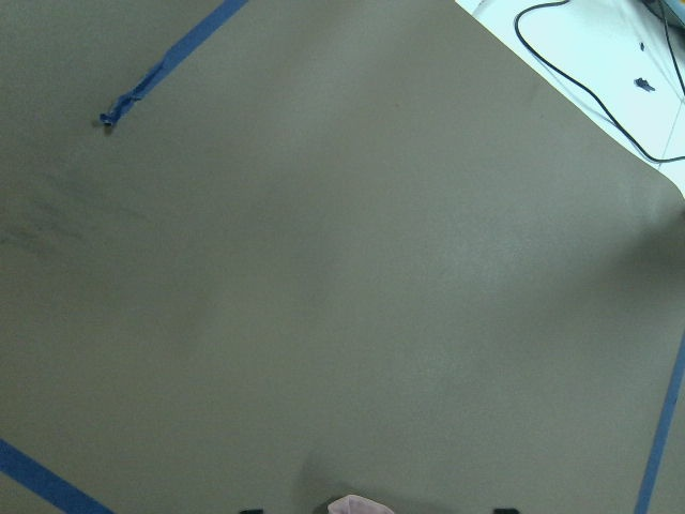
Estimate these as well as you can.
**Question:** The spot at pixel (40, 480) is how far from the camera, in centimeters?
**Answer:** It's roughly 21.5 cm from the lens.

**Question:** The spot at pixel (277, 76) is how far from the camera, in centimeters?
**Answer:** It's roughly 31.2 cm from the lens.

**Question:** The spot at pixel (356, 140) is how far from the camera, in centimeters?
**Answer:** It's roughly 32.0 cm from the lens.

